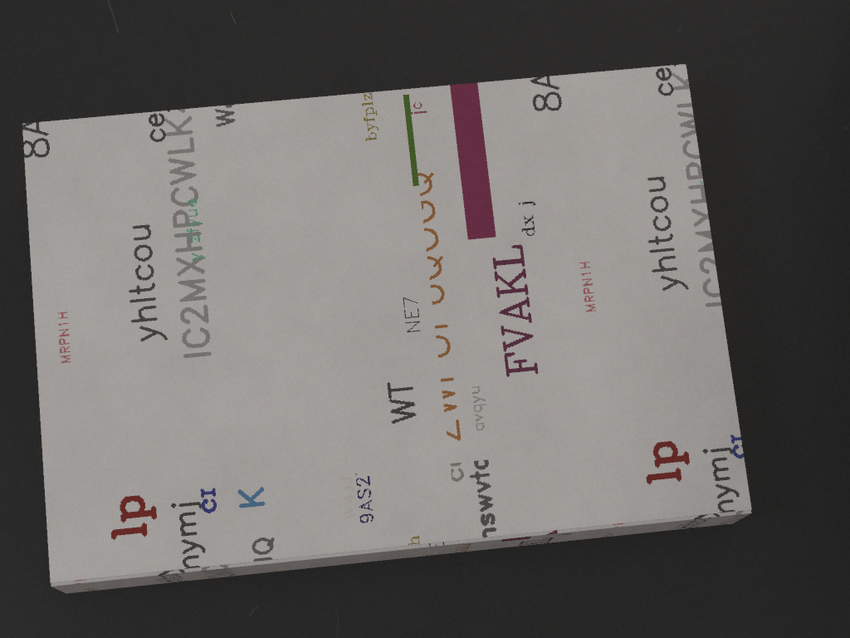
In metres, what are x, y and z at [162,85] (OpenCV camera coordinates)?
(-0.087, -0.078, 0.599)

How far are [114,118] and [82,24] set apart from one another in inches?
2.14

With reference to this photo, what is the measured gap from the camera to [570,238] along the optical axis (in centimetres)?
56.2

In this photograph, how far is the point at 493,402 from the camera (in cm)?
55.0

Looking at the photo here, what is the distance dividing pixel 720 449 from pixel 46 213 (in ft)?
0.721

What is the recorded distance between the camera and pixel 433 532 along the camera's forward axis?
540mm

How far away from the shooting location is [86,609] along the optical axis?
1.838ft

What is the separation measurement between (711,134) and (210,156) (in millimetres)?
168

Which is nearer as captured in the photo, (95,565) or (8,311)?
(95,565)

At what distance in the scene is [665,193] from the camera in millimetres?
567

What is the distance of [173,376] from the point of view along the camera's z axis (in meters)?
0.548

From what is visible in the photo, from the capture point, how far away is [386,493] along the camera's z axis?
0.542 meters

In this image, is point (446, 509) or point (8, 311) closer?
point (446, 509)

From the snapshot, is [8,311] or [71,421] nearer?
[71,421]

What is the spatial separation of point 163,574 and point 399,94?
0.167 metres

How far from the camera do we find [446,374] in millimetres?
551

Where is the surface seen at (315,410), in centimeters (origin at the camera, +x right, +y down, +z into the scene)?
(-3.3, 2.8, 54.7)
